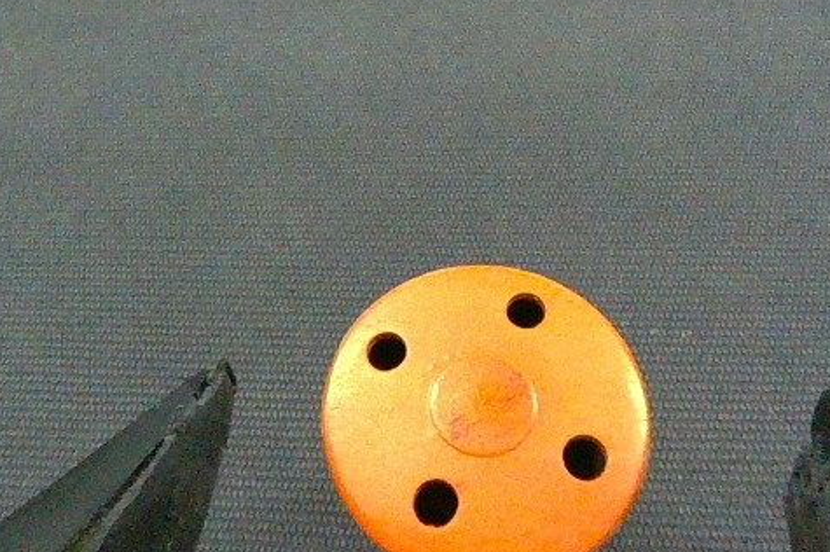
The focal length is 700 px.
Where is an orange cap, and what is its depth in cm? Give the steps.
Pixel: (486, 435)
Opposite edges: (370, 306), (600, 544)
Apparent size = √((600 - 370)² + (544 - 306)²) = 331 px
Actual size ≈ 4.4 cm
Distance from the camera = focal length · actual size / apparent size = 700 · 4.4 / 331 = 9.3 cm
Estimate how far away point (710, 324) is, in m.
0.19
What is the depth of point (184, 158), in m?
0.23
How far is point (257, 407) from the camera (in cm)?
18.1
